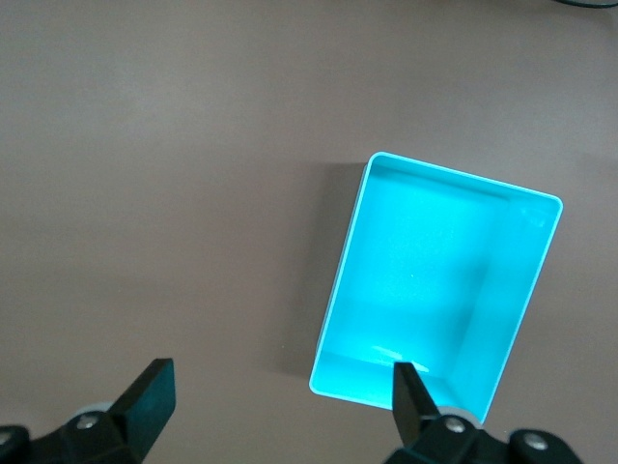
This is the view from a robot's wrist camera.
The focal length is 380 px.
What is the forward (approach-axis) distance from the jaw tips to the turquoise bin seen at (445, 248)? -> approximately 39 centimeters
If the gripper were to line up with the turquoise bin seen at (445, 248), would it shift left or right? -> right
